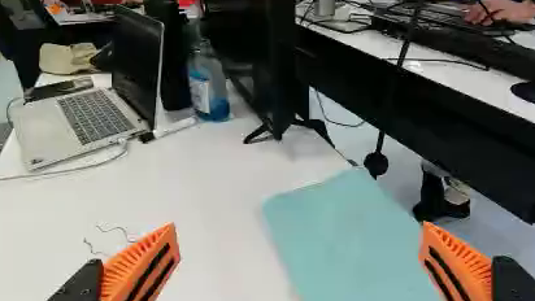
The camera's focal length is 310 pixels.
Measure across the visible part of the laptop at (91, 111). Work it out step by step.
Actual size: about 32.5 cm
Edge pixels: (35, 169), (162, 40)
Size in the image = sqrt((162 - 35)^2 + (169 - 40)^2) = 181 px
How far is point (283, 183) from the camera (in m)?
0.517
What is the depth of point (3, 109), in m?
2.497
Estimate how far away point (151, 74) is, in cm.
63.0
